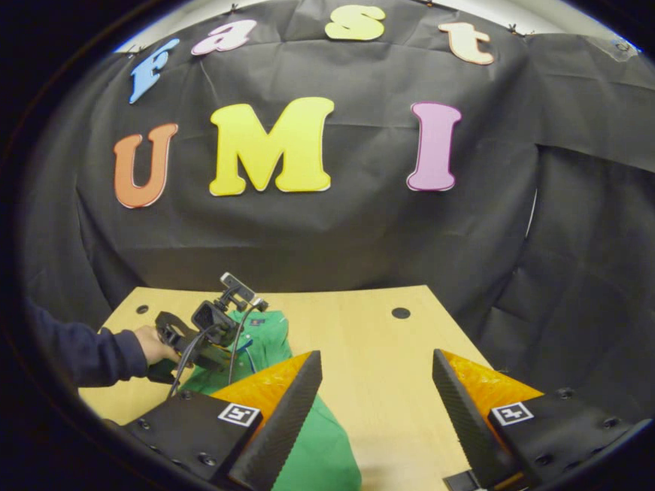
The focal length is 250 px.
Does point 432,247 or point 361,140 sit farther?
point 432,247

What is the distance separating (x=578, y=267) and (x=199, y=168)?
120.3cm

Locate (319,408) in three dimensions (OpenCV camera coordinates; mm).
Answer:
(-24, 283, 304)

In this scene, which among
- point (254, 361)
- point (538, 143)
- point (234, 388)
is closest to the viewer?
point (234, 388)

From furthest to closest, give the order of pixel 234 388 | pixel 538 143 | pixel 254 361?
pixel 538 143, pixel 254 361, pixel 234 388

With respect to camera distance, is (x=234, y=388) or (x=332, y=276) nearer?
(x=234, y=388)

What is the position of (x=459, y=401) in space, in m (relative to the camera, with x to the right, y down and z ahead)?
(0.055, 0.077, 0.076)

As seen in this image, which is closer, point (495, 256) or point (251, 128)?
point (251, 128)

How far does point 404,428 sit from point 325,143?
2.295ft

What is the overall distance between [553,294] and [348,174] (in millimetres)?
799

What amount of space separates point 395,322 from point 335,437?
375 mm

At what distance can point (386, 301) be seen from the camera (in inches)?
26.45

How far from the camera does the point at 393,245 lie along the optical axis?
68.8 cm

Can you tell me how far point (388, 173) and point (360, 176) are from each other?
7.3cm

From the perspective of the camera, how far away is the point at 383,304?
654 millimetres

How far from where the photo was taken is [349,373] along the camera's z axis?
396 millimetres

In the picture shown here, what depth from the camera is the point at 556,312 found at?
0.539m

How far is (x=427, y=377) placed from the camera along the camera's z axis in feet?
1.185

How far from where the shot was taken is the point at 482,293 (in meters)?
0.754

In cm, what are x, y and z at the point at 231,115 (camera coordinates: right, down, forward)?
(-28.6, -41.9, 57.3)

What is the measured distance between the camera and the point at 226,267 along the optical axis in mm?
706

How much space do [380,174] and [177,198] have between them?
0.594m

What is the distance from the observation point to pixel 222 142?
23.42 inches
